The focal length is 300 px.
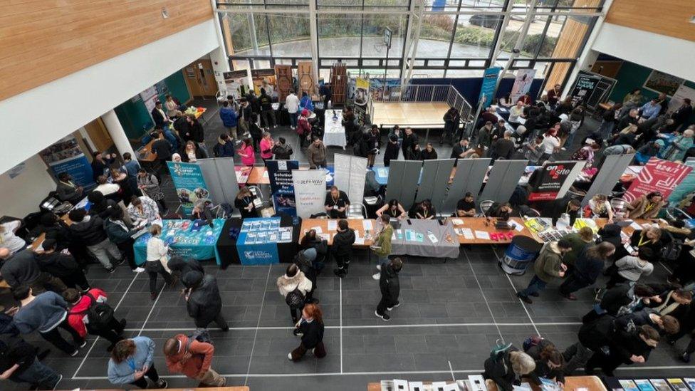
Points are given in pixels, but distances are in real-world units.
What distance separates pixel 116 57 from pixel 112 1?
49.9 inches

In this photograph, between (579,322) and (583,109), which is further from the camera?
(583,109)

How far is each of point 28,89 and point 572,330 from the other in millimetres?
10973

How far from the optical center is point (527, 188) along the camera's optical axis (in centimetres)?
774

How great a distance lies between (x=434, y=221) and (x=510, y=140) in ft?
13.4

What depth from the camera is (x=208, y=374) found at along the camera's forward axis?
4215 mm

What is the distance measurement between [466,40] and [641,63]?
248 inches

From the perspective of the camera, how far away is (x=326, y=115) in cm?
1188

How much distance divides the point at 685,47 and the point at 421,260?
1107 centimetres

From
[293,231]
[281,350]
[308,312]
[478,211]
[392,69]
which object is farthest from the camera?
[392,69]

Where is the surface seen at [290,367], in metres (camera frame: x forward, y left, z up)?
(5.03, 0.96, -2.88)

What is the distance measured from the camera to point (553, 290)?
20.8 feet

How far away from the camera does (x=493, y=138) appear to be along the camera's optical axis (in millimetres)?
9703

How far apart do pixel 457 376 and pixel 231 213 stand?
6.02m

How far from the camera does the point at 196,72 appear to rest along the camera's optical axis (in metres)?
14.5

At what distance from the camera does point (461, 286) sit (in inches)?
251

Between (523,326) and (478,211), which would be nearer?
(523,326)

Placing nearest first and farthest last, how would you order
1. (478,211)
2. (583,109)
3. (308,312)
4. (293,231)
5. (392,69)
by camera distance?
1. (308,312)
2. (293,231)
3. (478,211)
4. (583,109)
5. (392,69)

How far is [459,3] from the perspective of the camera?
40.2 feet

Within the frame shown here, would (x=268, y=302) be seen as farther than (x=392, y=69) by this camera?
No

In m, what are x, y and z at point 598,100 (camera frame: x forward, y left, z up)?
(13.39, -11.21, 4.23)

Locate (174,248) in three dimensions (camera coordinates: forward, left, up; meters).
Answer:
(6.35, 3.67, -1.12)

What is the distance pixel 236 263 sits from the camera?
6793 millimetres
